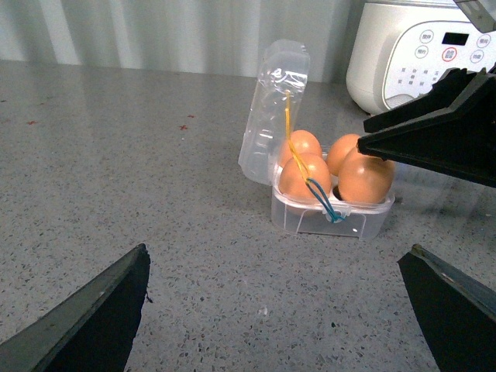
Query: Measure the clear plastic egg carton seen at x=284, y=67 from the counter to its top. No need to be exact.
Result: Roughly 6in.
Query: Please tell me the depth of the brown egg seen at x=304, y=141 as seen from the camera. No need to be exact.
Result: Roughly 11in.
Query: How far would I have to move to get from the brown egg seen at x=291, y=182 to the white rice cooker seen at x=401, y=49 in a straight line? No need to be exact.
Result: Roughly 13in.
